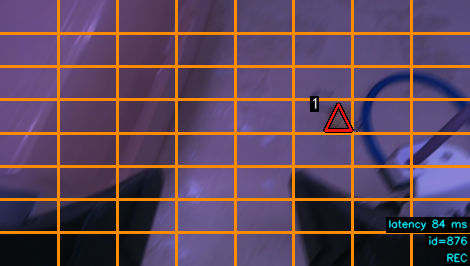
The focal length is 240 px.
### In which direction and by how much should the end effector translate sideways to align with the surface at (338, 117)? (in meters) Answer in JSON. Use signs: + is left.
{"left_m": -0.162}

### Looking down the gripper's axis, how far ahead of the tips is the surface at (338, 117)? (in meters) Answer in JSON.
{"result_m": 0.180}

